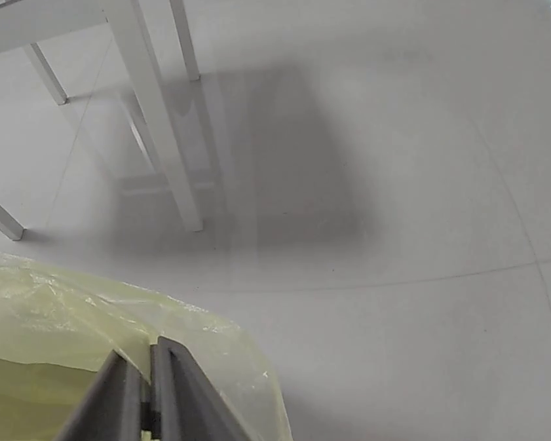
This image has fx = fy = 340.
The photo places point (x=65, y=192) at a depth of 543 millimetres.
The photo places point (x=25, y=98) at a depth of 683 millimetres.
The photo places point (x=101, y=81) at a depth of 703 millimetres.
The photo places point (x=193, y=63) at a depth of 652 millimetres.
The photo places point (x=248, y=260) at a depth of 496 millimetres.
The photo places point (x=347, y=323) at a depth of 459 millimetres.
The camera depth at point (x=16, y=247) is 482 millimetres.
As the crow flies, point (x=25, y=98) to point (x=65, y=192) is 396 millimetres.
